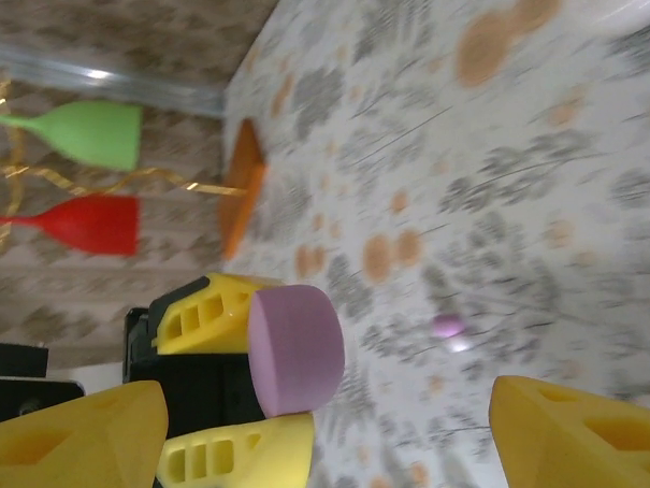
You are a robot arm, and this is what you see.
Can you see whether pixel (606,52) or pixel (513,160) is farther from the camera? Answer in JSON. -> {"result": "pixel (513,160)"}
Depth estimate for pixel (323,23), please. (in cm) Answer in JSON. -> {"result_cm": 46.4}
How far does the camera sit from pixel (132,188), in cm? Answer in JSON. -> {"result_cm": 82.0}
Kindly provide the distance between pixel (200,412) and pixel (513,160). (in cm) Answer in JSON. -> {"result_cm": 21.3}
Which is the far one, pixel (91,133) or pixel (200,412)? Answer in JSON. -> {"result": "pixel (91,133)"}
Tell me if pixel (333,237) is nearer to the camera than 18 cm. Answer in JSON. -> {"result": false}
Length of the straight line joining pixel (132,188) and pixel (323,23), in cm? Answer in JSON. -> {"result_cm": 53.7}
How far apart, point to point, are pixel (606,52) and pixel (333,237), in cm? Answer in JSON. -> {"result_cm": 27.1}
